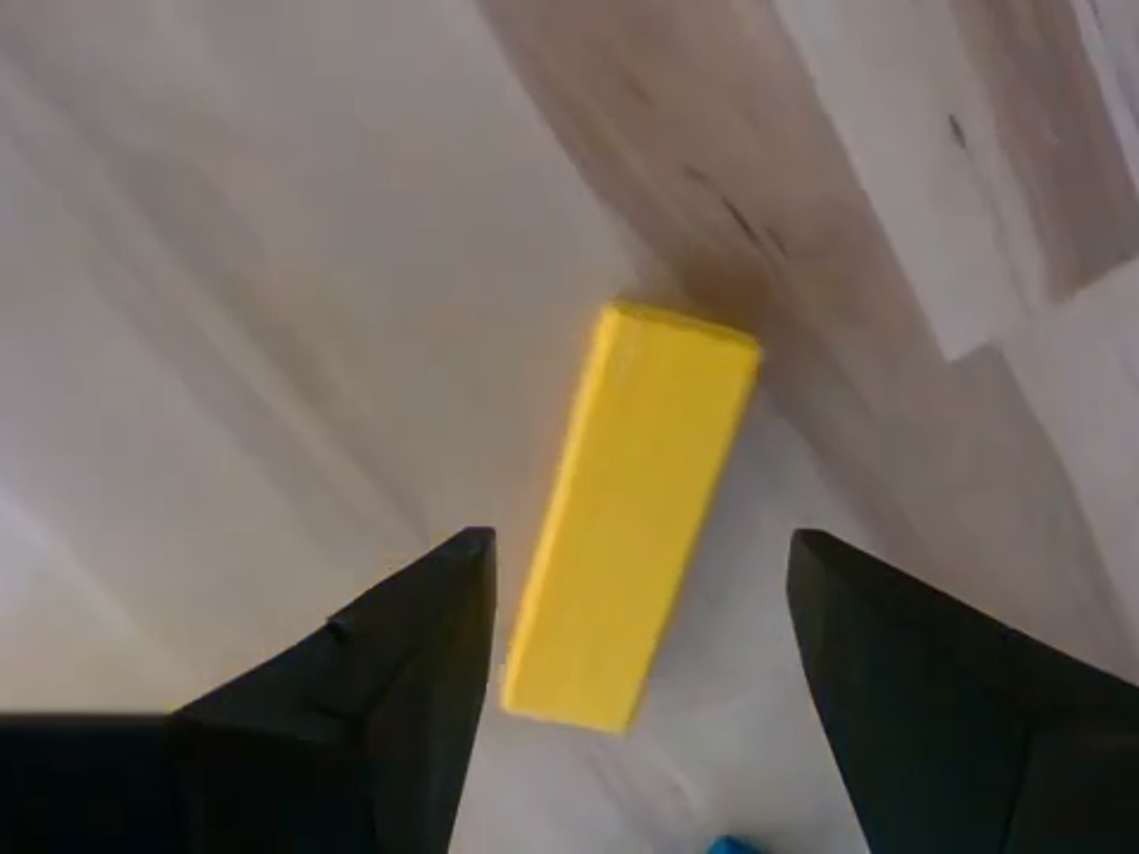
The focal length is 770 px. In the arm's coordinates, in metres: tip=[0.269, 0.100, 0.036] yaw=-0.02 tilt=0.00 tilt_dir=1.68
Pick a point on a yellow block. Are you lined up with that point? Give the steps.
Yellow block: pixel (667, 380)
Spot straight below the gripper: (641, 466)
Error right in the image ≈ 0.004 m
Error up in the image ≈ 0.017 m
Image right, in the arm's axes = (cos(yaw), sin(yaw)) = (cos(-0.02), sin(-0.02)) = (1.000, -0.020)
Image up, in the arm's axes = (-sin(yaw), cos(yaw)) = (0.020, 1.000)
Move = error right × image right + error up × image up = 0.004 × (1.000, -0.020) + 0.017 × (0.020, 1.000) = (0.004, 0.017) m
Goal = tip + move = (0.269, 0.100) + (0.004, 0.017) = (0.273, 0.117) m
Length of the move = √(0.004² + 0.017²) = 0.017 m
Lined up (within 0.02 m)? 0.017 < 0.02, so yes
